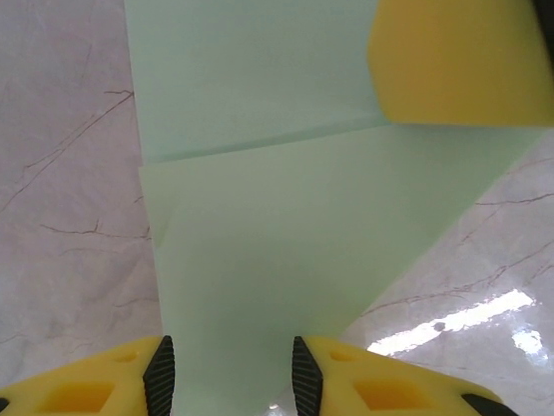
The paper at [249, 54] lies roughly 0.08 m from the fingertips.
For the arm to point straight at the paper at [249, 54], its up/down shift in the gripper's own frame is 0.06 m up.
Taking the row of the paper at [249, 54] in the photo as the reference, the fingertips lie below it.
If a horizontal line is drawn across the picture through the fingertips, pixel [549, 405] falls below it.
